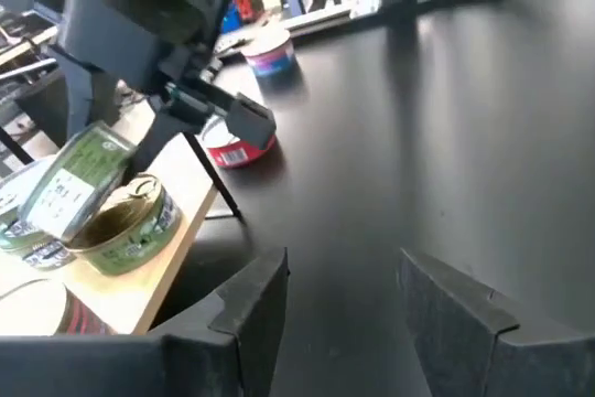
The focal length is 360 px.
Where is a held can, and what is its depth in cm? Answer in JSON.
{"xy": [69, 189], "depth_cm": 22.9}
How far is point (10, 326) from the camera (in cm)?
20.6
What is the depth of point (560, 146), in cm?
29.1
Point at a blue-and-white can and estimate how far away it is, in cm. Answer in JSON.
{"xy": [268, 54], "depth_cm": 57.4}
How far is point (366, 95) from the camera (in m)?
0.45
